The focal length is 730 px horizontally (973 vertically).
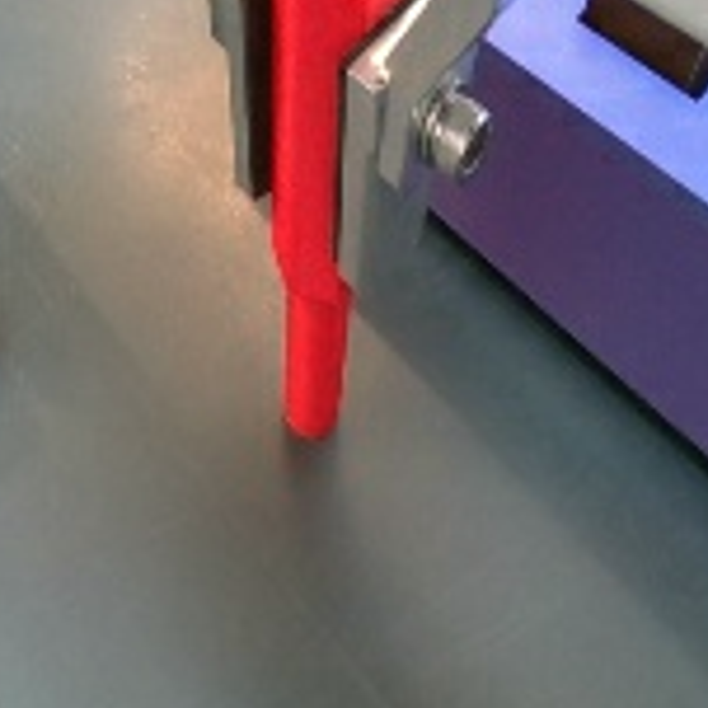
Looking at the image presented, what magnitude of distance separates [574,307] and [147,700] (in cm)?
13.3

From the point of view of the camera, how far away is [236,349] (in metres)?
0.20

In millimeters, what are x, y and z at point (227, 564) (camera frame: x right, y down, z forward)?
(-30, 38, 172)

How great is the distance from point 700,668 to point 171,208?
0.17m

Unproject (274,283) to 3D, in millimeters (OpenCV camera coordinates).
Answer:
(-23, -15, 212)

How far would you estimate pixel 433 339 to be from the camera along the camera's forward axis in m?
0.21

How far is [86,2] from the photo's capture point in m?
0.27

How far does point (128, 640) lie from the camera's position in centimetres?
16.1

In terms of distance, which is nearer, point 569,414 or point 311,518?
point 311,518

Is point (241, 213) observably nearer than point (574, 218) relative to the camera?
No

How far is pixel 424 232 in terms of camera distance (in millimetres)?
228

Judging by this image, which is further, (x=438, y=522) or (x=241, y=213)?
(x=241, y=213)

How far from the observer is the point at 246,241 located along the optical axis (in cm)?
21.9

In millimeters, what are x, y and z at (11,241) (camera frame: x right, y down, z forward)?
(-102, -25, 210)

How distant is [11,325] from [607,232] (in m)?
0.16

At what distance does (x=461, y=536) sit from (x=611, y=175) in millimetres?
74

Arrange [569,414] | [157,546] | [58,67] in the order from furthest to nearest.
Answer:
1. [58,67]
2. [569,414]
3. [157,546]

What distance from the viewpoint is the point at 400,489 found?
0.610 ft

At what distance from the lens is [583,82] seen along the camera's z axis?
0.18 metres

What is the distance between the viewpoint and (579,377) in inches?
8.18

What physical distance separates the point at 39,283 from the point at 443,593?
0.13m

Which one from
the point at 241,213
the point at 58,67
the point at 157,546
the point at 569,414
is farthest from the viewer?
the point at 58,67
